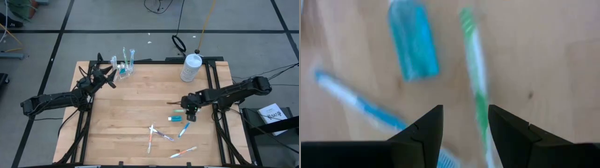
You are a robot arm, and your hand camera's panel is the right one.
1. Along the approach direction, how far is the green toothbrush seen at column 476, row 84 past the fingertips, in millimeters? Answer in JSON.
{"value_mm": 45}
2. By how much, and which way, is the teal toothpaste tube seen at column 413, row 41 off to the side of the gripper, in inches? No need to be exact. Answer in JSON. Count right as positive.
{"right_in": -2}
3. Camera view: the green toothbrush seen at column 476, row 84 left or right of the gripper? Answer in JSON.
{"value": "right"}
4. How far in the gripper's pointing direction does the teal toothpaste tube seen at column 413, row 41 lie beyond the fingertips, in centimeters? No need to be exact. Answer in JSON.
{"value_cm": 5}
